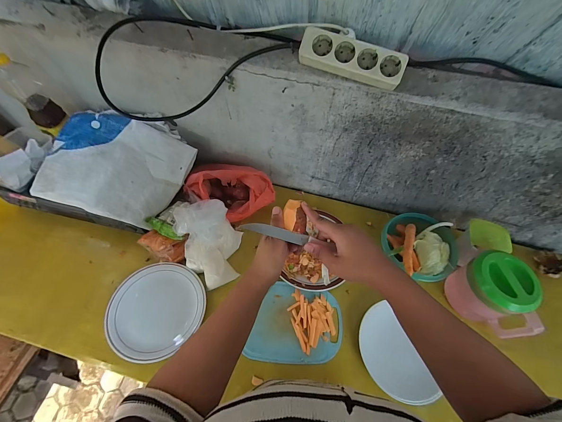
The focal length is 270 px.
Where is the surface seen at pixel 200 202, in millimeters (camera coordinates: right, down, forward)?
(-213, -22, 703)

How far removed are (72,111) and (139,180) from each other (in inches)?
11.93

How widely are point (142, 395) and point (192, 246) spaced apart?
38.4cm

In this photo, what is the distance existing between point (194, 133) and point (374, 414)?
78.0cm

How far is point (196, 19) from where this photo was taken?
611 millimetres

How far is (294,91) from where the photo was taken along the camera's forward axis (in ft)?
1.921

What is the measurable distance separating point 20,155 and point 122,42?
43.6 centimetres

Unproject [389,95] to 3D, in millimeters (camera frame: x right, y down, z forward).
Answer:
(221, -236, 543)

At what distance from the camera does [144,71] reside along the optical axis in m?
0.643

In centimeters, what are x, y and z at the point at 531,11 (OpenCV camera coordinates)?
(39.3, -31.3, 41.9)

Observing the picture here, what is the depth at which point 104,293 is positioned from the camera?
0.687 metres

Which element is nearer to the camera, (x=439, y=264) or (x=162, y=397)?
(x=162, y=397)

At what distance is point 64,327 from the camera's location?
0.632m

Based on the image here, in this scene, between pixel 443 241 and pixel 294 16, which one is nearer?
pixel 294 16

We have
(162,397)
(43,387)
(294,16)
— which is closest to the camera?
(162,397)

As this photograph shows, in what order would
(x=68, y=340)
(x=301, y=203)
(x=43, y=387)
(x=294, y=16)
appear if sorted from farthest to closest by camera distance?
(x=43, y=387)
(x=68, y=340)
(x=294, y=16)
(x=301, y=203)

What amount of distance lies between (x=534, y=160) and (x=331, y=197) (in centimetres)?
48.8

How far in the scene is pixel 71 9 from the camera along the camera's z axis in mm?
596

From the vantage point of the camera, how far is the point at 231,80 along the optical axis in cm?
59.8

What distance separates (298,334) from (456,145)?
564mm

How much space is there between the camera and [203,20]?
0.613 metres

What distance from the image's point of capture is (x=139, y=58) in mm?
616

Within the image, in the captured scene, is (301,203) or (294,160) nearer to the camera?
(301,203)
